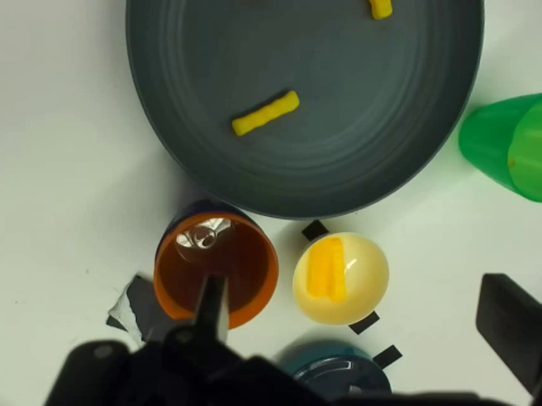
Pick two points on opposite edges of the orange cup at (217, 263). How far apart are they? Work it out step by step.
Physical size ≈ 8.1 cm
Edge pixels: (156, 254), (278, 273)
Size in pixels = √((278 − 156)² + (273 − 254)²) = 123 px
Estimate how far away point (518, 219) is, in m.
0.44
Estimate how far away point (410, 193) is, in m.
0.41
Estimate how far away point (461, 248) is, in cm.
43.5
